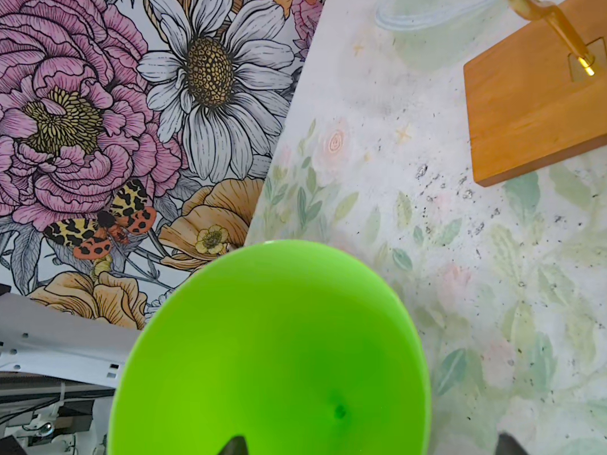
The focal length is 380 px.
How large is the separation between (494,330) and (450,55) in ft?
0.926

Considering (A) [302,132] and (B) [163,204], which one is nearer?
(A) [302,132]

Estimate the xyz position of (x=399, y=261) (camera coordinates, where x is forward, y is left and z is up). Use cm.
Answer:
(41.6, -10.9, -3.6)

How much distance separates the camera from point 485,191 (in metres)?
0.341

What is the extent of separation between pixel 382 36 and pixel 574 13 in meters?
0.276

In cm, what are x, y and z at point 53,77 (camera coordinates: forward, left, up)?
(61.9, 34.3, 19.7)

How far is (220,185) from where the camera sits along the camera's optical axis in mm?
769

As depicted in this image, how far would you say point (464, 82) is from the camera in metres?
0.359

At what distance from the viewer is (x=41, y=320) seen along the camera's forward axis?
17.44 inches

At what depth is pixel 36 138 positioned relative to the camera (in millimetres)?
635

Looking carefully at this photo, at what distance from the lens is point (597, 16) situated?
263 mm

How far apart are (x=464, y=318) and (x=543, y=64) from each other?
21.8 centimetres

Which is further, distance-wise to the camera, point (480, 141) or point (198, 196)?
point (198, 196)

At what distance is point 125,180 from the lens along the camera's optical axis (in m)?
0.700

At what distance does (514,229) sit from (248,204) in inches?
22.75

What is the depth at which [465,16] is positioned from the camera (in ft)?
1.319

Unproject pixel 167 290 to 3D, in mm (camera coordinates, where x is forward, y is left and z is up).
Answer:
(798, 254, -117)

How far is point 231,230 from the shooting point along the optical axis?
80.8 centimetres

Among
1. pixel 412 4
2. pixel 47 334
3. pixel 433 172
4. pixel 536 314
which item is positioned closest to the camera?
pixel 536 314

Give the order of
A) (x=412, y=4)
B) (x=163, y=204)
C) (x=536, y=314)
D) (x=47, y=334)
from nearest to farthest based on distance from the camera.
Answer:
1. (x=536, y=314)
2. (x=47, y=334)
3. (x=412, y=4)
4. (x=163, y=204)

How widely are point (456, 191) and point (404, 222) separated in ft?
0.239

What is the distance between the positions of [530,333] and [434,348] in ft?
0.322

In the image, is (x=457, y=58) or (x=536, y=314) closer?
(x=536, y=314)
